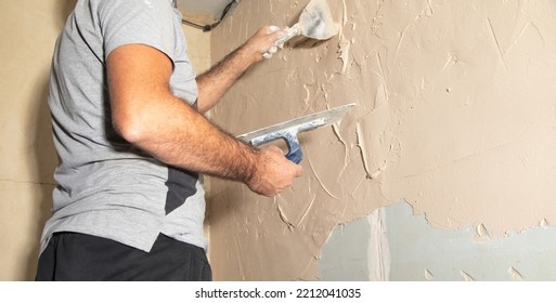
What's the distance to the dark shorts from the camera position, in m? Answer: 1.9 m
